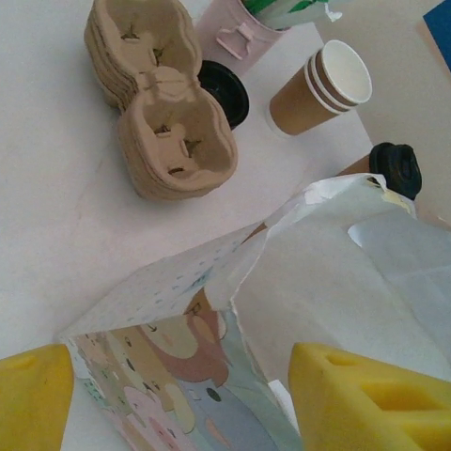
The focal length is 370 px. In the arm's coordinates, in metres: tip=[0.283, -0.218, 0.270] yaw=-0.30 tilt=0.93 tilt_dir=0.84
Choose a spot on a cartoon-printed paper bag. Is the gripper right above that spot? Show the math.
Cartoon-printed paper bag: at (178, 354)
Spot straight below the gripper: (31, 366)
Gap right in the picture ~ 0.016 m
Gap up in the picture ~ 0.003 m
Picture right, in the arm's axes = (cos(yaw), sin(yaw)) = (cos(-0.30), sin(-0.30)) = (0.955, -0.296)
Picture up, in the arm's axes = (-sin(yaw), cos(yaw)) = (0.296, 0.955)
Move = gap right * picture right + gap up * picture up = 0.016 * (0.955, -0.296) + 0.003 * (0.296, 0.955) = (0.016, -0.002) m
New position = tip + move = (0.283, -0.218) + (0.016, -0.002) = (0.299, -0.220) m
Length of the move = sqrt(0.016**2 + (-0.002)**2) = 0.016 m
Lined up (within 0.02 m)? 0.016 < 0.02, so yes
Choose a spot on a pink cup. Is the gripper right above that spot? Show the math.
Pink cup: at (235, 39)
Spot straight below the gripper: (31, 366)
Gap right in the picture ~ 0.167 m
Gap up in the picture ~ 0.348 m
Picture right, in the arm's axes = (cos(yaw), sin(yaw)) = (cos(-0.30), sin(-0.30)) = (0.955, -0.296)
Picture up, in the arm's axes = (-sin(yaw), cos(yaw)) = (0.296, 0.955)
Move = gap right * picture right + gap up * picture up = 0.167 * (0.955, -0.296) + 0.348 * (0.296, 0.955) = (0.262, 0.283) m
New position = tip + move = (0.283, -0.218) + (0.262, 0.283) = (0.545, 0.065) m
Length of the move = sqrt(0.262**2 + 0.283**2) = 0.386 m
Lined up (within 0.02 m)? 0.386 >= 0.02, so no
